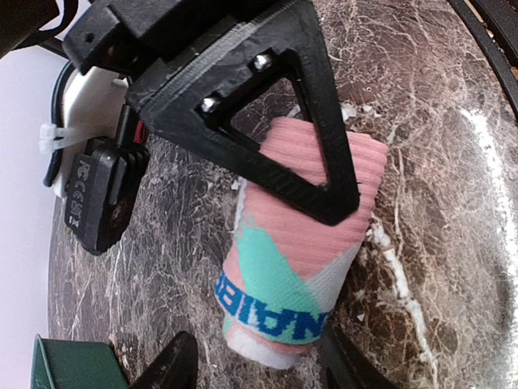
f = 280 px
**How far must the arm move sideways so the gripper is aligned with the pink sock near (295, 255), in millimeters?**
14 mm right.

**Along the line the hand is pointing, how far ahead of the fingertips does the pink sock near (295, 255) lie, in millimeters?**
Approximately 21 mm.

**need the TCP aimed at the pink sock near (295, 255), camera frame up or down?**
Up.

